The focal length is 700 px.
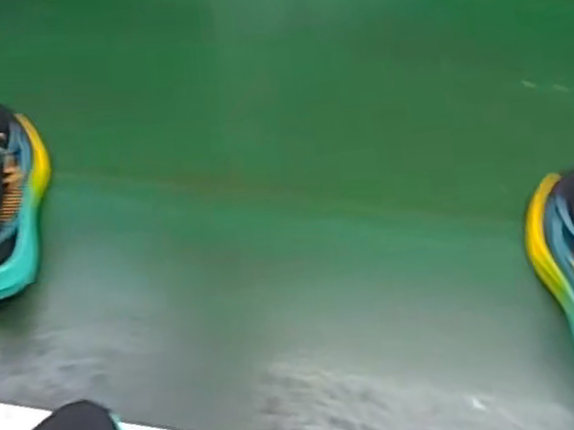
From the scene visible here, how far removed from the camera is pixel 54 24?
3.195 feet

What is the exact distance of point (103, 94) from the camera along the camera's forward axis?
1.041 metres

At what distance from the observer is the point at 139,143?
3.553 feet

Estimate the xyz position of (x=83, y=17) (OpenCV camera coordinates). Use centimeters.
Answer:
(-30.2, -29.3, 99.9)

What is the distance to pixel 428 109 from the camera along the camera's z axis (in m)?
1.103

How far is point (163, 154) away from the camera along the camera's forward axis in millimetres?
1103

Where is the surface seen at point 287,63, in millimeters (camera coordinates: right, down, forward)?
(-1, -249, 1125)

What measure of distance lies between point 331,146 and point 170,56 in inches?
11.76

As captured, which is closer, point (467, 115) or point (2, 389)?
point (2, 389)

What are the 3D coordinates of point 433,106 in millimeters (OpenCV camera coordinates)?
(226, -173, 1099)

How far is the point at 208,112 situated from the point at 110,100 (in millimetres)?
160

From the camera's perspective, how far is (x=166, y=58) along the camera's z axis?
1081mm

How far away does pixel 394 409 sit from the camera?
0.555 m

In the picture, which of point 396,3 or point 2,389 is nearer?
point 2,389

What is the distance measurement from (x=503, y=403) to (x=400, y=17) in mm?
687

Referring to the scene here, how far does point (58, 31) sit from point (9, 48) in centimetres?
7.9

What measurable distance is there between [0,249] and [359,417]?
0.314 m

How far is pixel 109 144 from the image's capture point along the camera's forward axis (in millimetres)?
1056

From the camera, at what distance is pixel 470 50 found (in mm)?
1052

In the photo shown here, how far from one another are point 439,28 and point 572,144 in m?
0.257
